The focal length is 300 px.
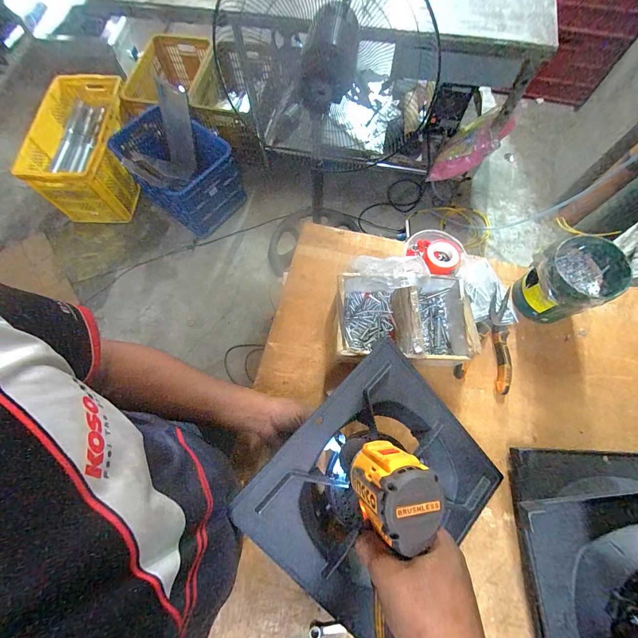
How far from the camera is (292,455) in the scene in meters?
0.38

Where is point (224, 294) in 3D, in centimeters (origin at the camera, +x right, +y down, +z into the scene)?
(-47.1, -12.3, 152.1)

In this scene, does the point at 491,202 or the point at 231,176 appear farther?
the point at 491,202

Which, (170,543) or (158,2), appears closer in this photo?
(170,543)

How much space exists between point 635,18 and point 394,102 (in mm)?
1235

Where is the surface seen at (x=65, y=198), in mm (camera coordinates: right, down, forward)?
(-1203, -573, 1446)

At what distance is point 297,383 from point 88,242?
5.347 ft

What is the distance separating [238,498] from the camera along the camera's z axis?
0.35 metres

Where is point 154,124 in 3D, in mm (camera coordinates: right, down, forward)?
(-792, -940, 1469)

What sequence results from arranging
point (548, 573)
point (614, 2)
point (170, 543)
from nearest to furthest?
1. point (170, 543)
2. point (548, 573)
3. point (614, 2)

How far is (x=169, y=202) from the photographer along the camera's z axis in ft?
4.80

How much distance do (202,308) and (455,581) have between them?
146.5 cm

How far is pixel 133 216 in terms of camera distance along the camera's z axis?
1.56m

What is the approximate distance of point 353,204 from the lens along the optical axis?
1.66 m

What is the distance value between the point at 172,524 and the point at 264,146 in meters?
1.72

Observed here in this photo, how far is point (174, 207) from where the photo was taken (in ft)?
4.90

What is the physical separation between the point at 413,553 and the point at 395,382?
21.2 centimetres

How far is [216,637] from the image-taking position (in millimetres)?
436

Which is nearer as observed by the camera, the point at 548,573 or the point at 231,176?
the point at 548,573

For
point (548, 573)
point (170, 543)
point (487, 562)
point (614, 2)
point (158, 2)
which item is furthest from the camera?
point (614, 2)

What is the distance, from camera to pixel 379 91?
1.52m

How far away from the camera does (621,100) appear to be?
1.25 metres

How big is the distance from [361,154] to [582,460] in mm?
1475
